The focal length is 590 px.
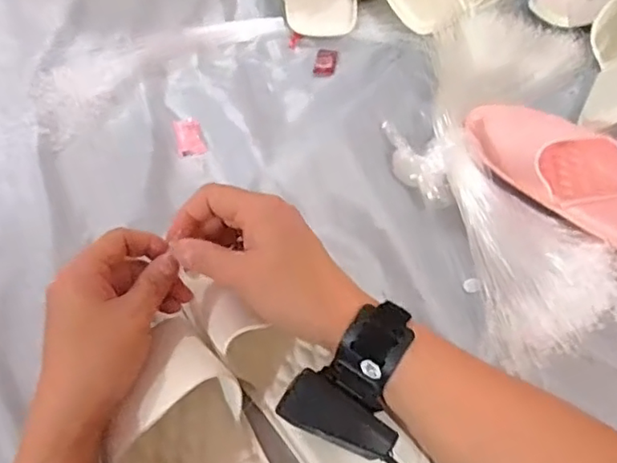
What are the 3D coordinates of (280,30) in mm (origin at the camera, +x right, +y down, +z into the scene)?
(-31, -224, 667)

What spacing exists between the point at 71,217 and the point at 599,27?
1.836 ft

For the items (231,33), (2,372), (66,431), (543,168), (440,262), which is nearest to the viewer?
(66,431)

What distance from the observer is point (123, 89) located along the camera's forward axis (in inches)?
23.61

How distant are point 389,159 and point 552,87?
8.24 inches

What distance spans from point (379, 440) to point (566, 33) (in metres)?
0.510

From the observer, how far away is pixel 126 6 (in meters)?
0.686

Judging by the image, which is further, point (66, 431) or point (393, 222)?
point (393, 222)

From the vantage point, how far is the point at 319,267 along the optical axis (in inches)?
13.61

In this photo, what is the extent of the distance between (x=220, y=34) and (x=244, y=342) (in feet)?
1.278

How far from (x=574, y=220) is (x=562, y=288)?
76mm

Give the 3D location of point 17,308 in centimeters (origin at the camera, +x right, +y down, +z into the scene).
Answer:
(-21.8, 5.8, 43.9)

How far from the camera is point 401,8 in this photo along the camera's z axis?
2.071 ft

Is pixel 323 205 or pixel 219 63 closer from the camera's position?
pixel 323 205

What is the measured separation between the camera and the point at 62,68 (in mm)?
607

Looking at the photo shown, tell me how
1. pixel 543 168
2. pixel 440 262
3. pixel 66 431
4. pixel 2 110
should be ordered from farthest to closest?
pixel 2 110 → pixel 543 168 → pixel 440 262 → pixel 66 431

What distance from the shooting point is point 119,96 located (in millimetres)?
592

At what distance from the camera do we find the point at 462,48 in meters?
0.624

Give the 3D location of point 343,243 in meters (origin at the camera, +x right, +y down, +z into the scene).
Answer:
(0.028, 0.010, 0.472)

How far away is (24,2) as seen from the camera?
2.244ft

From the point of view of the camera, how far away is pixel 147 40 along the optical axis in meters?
0.653

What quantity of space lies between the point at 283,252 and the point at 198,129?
257mm

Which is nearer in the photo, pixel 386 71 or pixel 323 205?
pixel 323 205
